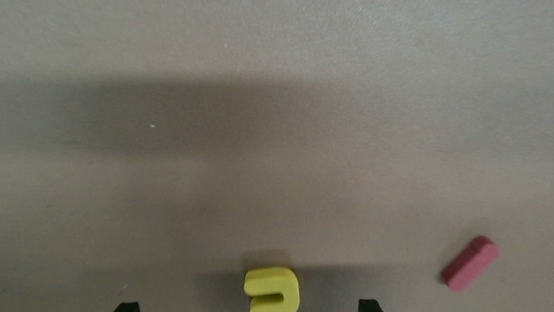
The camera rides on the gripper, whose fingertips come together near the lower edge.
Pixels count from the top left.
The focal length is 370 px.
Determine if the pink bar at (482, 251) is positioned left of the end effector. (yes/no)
no

